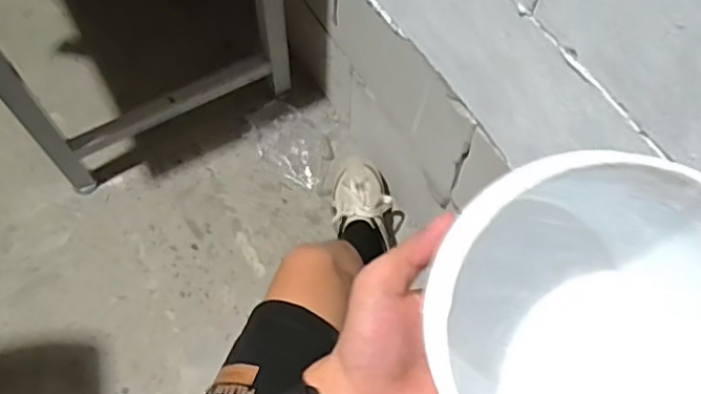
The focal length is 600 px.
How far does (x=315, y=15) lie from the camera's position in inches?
42.96

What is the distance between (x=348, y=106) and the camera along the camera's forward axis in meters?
1.114

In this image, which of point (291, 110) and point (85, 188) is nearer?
point (85, 188)

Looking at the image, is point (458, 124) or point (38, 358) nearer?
point (458, 124)

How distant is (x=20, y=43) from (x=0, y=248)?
0.415m

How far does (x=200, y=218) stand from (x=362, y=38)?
410 millimetres

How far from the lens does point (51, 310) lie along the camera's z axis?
0.920 metres

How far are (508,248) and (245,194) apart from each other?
31.07 inches

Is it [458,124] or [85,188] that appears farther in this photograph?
[85,188]

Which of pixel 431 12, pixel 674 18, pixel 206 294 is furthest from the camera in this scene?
pixel 206 294

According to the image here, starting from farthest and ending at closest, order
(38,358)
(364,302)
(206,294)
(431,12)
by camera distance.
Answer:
(206,294) → (38,358) → (431,12) → (364,302)

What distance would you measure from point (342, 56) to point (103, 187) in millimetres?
476

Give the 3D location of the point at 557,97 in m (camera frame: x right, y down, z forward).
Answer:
(0.203, -0.098, 0.603)

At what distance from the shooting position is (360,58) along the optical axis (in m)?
0.986

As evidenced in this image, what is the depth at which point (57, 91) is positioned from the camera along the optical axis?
1.080 m

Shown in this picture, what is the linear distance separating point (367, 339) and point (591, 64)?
365 mm

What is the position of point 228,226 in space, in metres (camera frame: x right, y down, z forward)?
(-0.211, 0.051, 1.033)

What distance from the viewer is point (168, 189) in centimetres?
106.3

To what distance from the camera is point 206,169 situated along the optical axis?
1.092 metres

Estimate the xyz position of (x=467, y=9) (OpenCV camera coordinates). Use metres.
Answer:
(0.127, -0.204, 0.668)

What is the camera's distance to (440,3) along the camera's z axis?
71.0 cm

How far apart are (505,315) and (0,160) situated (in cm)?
106.0

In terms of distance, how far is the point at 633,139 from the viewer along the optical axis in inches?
21.35
